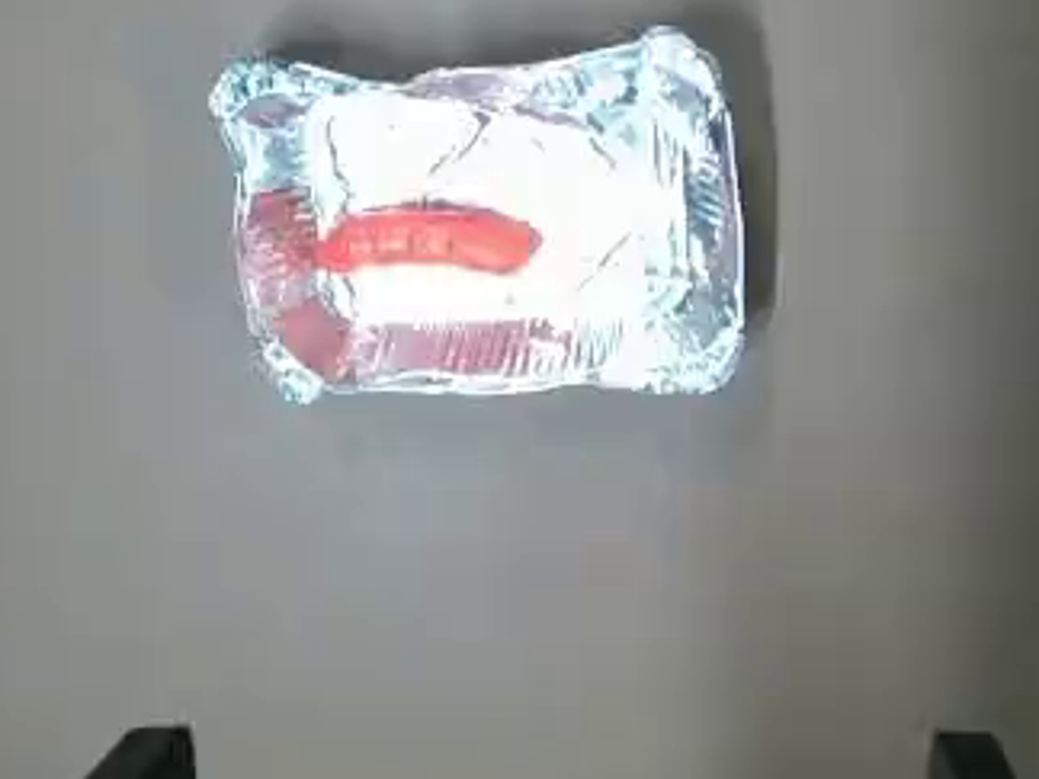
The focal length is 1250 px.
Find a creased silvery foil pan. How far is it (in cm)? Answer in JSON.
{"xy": [614, 229], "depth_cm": 57.2}
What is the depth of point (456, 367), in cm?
56.6
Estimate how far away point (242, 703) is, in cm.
67.8
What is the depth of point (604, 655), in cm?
65.3
